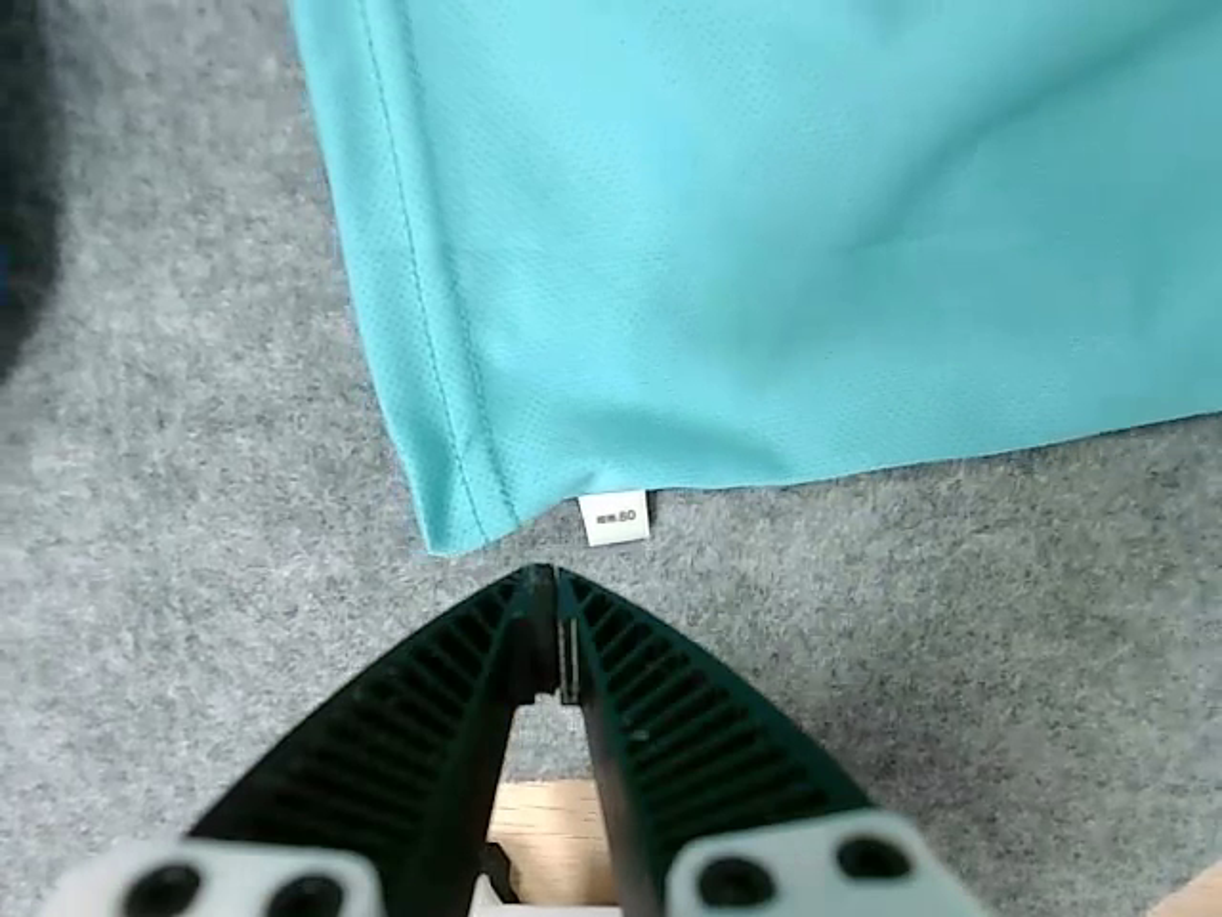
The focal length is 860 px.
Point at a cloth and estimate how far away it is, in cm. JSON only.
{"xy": [673, 243], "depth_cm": 16.9}
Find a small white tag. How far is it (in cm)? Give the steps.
Position in the image: (617, 516)
Endpoints: (585, 521), (647, 514)
Span in pixels = √((647 - 585)² + (521 - 514)²) = 62 px
Actual span ≈ 1.4 cm
Depth = focal length · actual span / span in pixels = 860 · 1.4 / 62 = 19.4 cm
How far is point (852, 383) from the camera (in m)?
0.181
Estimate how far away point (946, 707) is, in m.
0.210
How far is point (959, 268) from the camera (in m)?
0.175
